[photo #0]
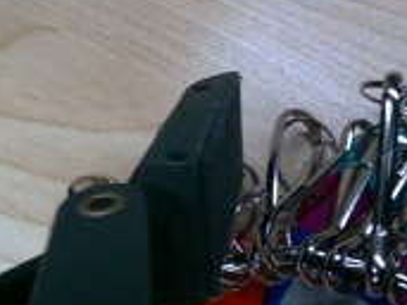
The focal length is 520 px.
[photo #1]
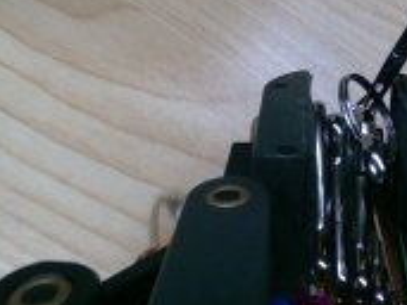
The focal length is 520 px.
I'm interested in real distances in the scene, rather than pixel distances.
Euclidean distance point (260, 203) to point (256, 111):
7.6 cm
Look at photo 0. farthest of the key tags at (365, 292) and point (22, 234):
Point (22, 234)
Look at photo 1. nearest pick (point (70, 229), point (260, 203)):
Point (260, 203)
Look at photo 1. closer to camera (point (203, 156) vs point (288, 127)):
Point (288, 127)
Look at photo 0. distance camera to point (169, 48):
13.4 cm
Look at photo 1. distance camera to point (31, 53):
16.3 cm
